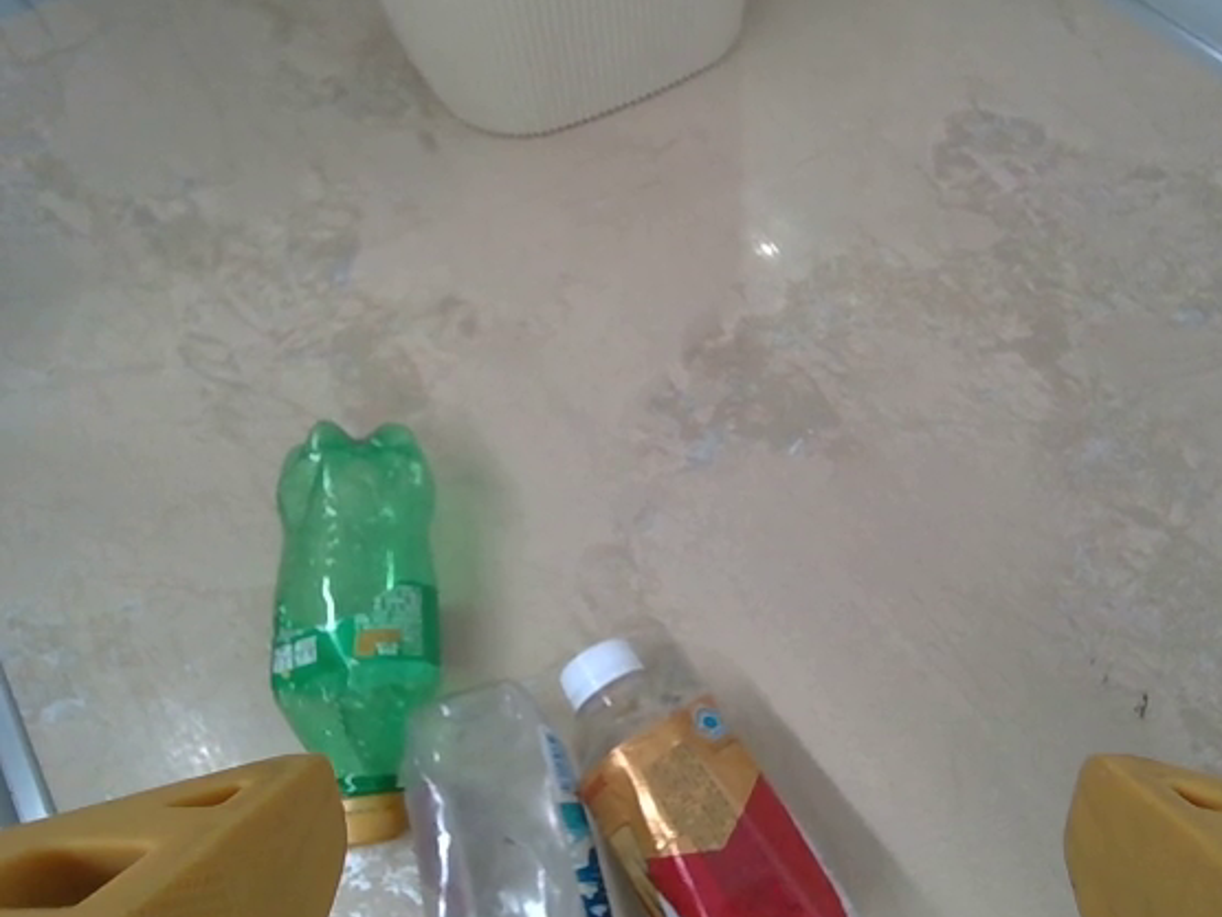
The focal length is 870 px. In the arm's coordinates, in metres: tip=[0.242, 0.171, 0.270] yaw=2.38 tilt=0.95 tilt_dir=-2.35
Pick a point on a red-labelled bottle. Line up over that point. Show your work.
Red-labelled bottle: pixel (719, 863)
Spot straight below the gripper: (694, 889)
Gap right in the image ≈ 0.008 m
Gap up in the image ≈ 0.008 m
Image right, in the arm's axes = (cos(yaw), sin(yaw)) = (cos(2.38), sin(2.38)) = (-0.724, 0.690)
Image up, in the arm's axes = (-sin(yaw), cos(yaw)) = (-0.690, -0.724)
Move = gap right × image right + gap up × image up = 0.008 × (-0.724, 0.690) + 0.008 × (-0.690, -0.724) = (-0.011, 0.000) m
Target = tip + move = (0.242, 0.171) + (-0.011, 0.000) = (0.231, 0.171) m
Length of the move = √((-0.011)² + 0.000²) = 0.011 m
Lined up to begin with (within 0.02 m)? 0.011 < 0.02, so yes
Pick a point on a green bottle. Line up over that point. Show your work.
Green bottle: pixel (354, 603)
Spot straight below the gripper: (694, 889)
Gap right in the image ≈ -0.126 m
Gap up in the image ≈ 0.096 m
Image right, in the arm's axes = (cos(yaw), sin(yaw)) = (cos(2.38), sin(2.38)) = (-0.724, 0.690)
Image up, in the arm's axes = (-sin(yaw), cos(yaw)) = (-0.690, -0.724)
Move = gap right × image right + gap up × image up = -0.126 × (-0.724, 0.690) + 0.096 × (-0.690, -0.724) = (0.025, -0.156) m
Target = tip + move = (0.242, 0.171) + (0.025, -0.156) = (0.267, 0.015) m
Length of the move = √(0.025² + (-0.156)²) = 0.158 m
Lined up to begin with (within 0.02 m)? 0.158 ≥ 0.02, so no
